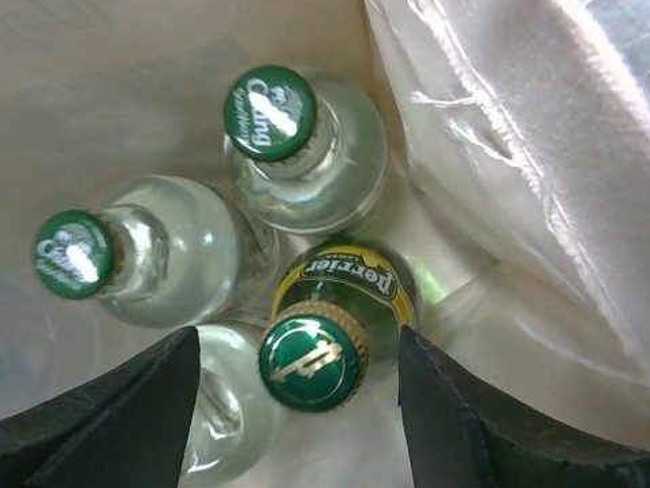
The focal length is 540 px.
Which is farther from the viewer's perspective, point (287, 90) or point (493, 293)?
point (493, 293)

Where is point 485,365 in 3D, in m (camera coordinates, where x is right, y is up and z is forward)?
(0.056, -0.042, 0.186)

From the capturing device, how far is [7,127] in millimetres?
173

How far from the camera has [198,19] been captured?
0.158m

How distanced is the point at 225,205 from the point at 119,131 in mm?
50

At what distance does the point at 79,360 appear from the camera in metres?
0.201

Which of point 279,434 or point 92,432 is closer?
point 92,432

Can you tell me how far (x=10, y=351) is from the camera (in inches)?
6.88

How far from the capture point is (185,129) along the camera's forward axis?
21.9cm

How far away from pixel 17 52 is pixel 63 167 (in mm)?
64

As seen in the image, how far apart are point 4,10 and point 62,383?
12.7cm

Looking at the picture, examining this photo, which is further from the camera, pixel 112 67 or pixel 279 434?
pixel 279 434

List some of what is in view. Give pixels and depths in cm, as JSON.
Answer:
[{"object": "dark green Perrier beverage bottle", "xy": [340, 290], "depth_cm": 18.2}]

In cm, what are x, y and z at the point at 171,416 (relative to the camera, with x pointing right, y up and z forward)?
(-3.5, -3.9, 11.8)

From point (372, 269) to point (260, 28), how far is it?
9.1 centimetres

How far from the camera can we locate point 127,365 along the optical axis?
11.0 cm

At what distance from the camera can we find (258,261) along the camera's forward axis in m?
0.257

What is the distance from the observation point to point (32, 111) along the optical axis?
0.572ft
